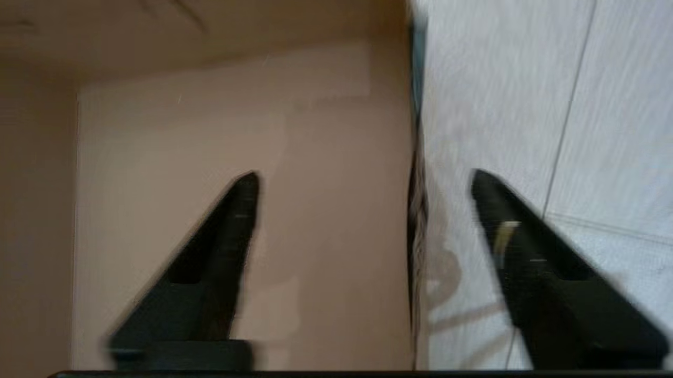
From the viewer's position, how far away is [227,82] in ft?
0.748

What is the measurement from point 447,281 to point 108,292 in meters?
0.256

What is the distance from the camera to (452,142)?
22.0 centimetres

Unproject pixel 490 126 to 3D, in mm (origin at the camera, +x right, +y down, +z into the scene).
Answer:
(95, -41, 214)

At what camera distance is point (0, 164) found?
0.229 metres

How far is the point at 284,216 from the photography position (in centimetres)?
23.3

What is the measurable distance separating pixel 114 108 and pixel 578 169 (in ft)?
1.062

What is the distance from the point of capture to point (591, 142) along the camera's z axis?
0.653ft

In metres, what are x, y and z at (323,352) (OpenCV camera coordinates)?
(-0.011, 0.110, 0.231)

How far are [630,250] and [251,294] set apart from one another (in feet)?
0.779

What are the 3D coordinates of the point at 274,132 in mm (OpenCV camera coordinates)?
(-42, -38, 220)

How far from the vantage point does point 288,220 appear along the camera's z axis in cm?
23.3

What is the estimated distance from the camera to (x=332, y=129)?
215 millimetres

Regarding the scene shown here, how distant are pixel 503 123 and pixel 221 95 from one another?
0.607 feet

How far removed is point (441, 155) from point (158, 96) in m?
0.204

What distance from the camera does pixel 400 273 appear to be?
219mm

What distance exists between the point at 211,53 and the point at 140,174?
0.350ft

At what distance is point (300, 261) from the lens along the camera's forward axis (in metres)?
0.235
